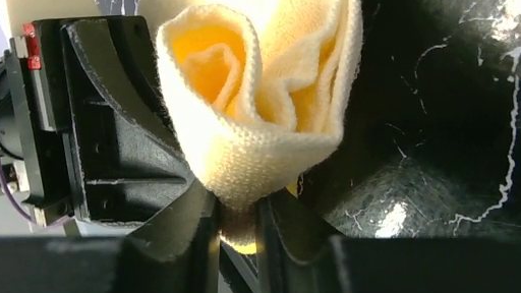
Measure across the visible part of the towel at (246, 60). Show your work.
Actual size ~ 5.8 cm
Edge pixels: (157, 60), (358, 60)
Size in pixels = 358 - 157 = 201 px
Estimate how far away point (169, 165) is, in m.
0.184
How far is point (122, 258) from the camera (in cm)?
3.6
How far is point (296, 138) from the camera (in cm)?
9.5
